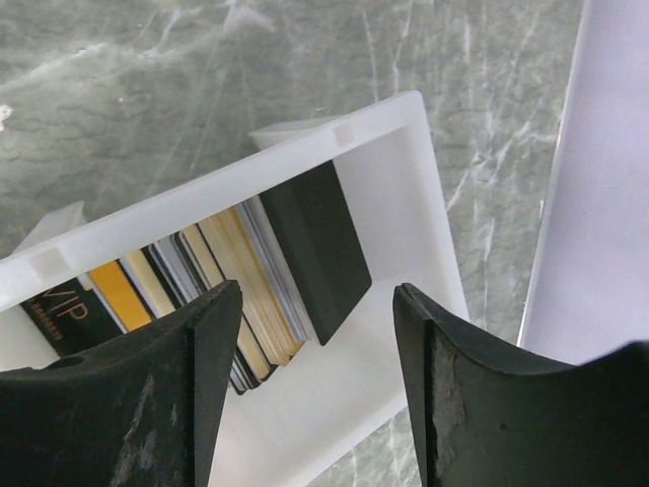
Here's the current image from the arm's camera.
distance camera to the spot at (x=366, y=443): 276 mm.
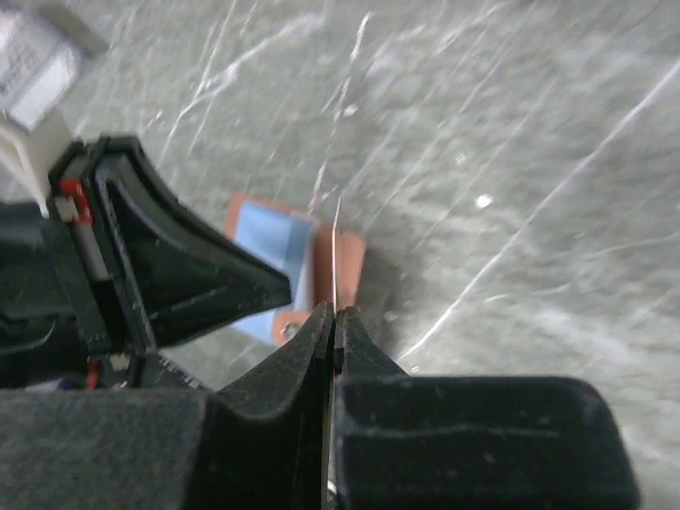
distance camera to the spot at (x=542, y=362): 247 mm.
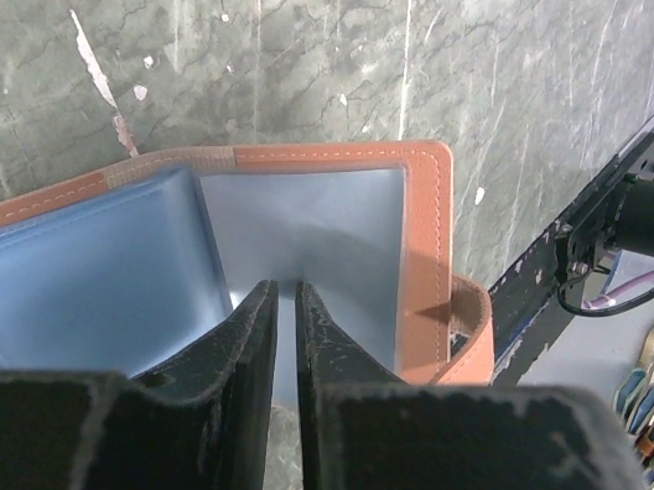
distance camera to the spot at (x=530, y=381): 415 mm.
